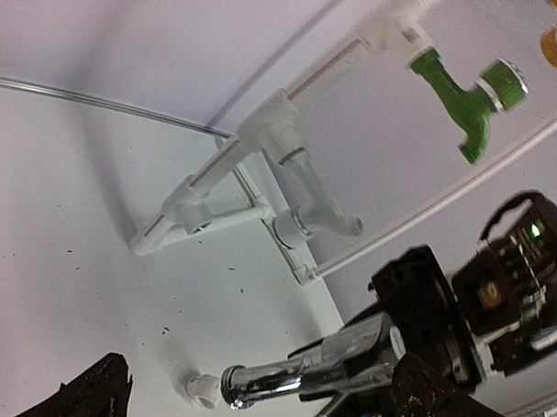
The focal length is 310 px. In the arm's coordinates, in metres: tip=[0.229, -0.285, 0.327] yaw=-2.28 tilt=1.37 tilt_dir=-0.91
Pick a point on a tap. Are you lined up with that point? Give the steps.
Tap: at (317, 365)
Going straight down, the gripper lands at: (58, 413)
Offset right in the picture: about 0.038 m
Offset up in the picture: about 0.013 m
Picture right, in the arm's axes = (cos(yaw), sin(yaw)) = (cos(-2.28), sin(-2.28)) = (-0.651, -0.759)
Picture up, in the arm's axes = (-sin(yaw), cos(yaw)) = (0.759, -0.651)
Move = offset right * picture right + offset up * picture up = 0.038 * (-0.651, -0.759) + 0.013 * (0.759, -0.651) = (-0.015, -0.037) m
Goal = tip + move = (0.229, -0.285) + (-0.015, -0.037) = (0.214, -0.322) m
Distance to move = sqrt((-0.015)^2 + (-0.037)^2) = 0.040 m
Lined up (within 0.02 m)? 0.040 >= 0.02, so no
